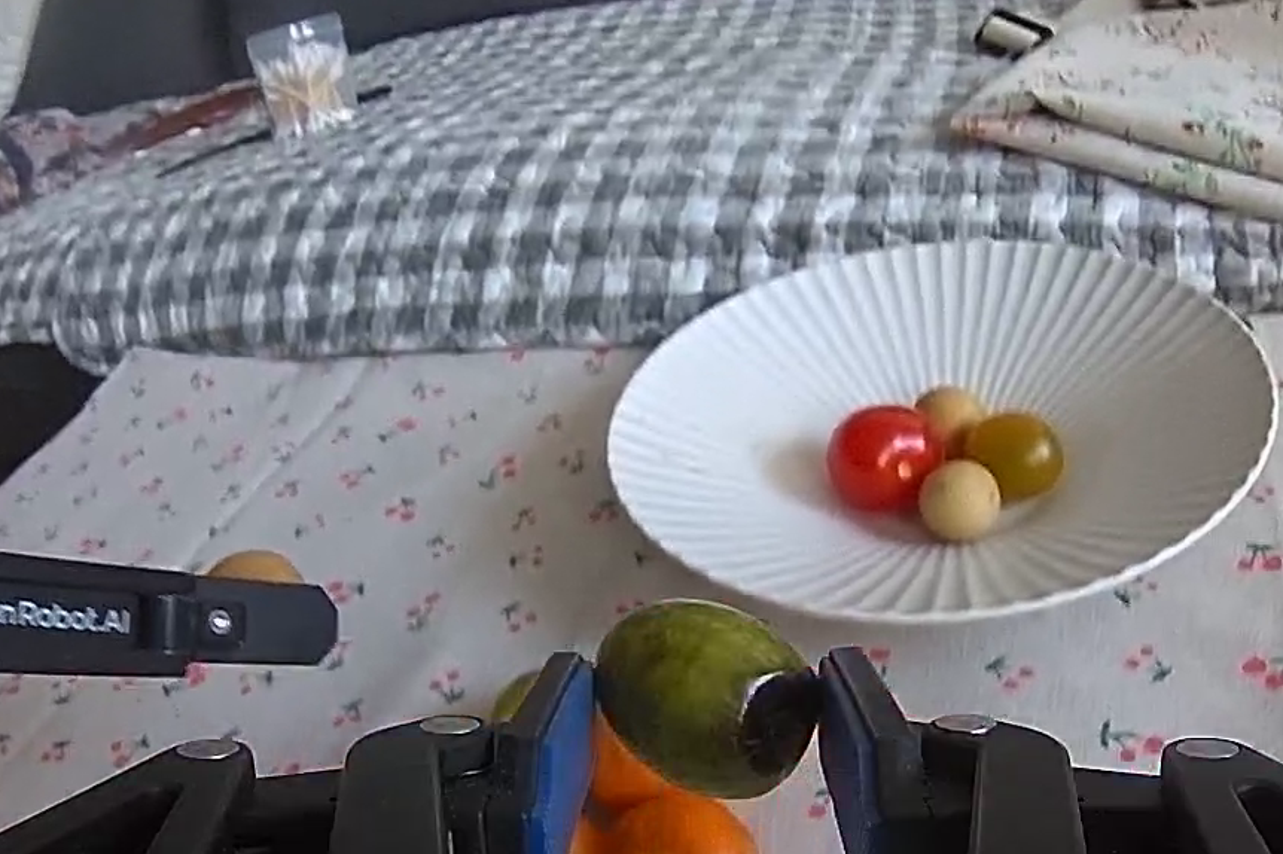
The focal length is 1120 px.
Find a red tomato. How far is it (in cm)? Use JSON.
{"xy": [877, 458], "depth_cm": 34.7}
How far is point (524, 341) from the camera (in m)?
0.510
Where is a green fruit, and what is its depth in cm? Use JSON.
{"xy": [704, 694], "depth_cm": 13.2}
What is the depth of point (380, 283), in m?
0.541
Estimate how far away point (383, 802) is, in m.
0.080
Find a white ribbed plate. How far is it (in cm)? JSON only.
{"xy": [1158, 397], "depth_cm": 35.1}
